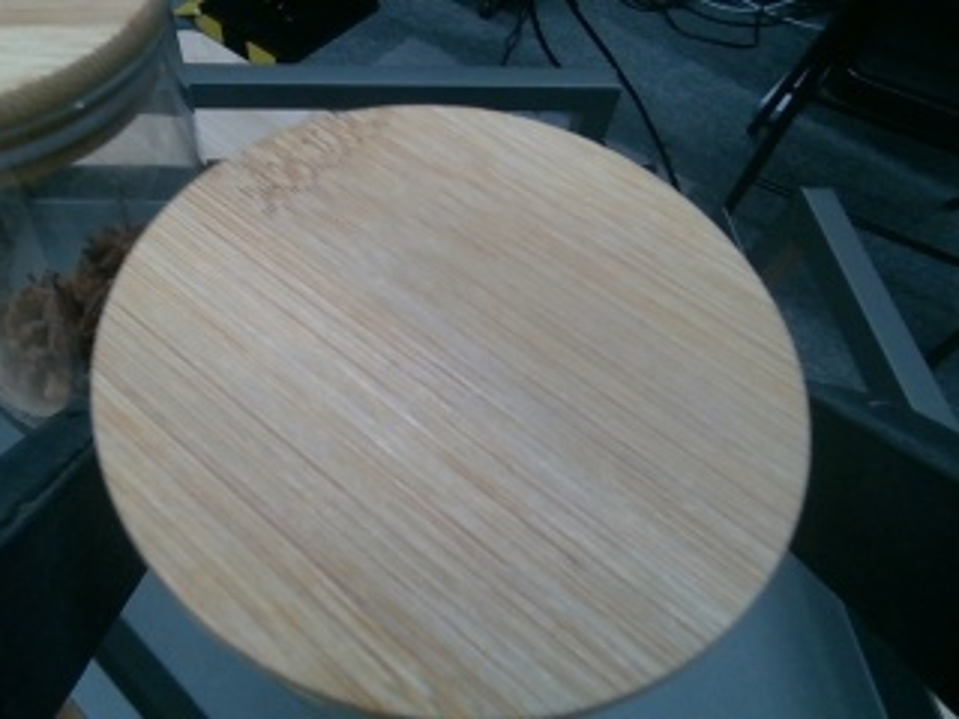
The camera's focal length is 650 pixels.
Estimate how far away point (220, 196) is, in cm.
7.4
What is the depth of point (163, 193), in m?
0.109
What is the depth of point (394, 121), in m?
0.081
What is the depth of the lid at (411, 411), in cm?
6.1
